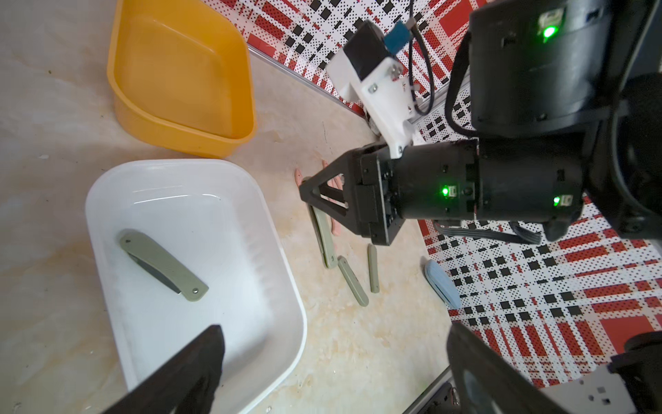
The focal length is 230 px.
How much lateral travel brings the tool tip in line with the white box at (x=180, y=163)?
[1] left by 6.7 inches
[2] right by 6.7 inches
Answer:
[1] left by 6.7 inches
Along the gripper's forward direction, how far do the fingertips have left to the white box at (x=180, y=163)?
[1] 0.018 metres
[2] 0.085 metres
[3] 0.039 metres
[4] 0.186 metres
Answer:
[4] 0.186 metres
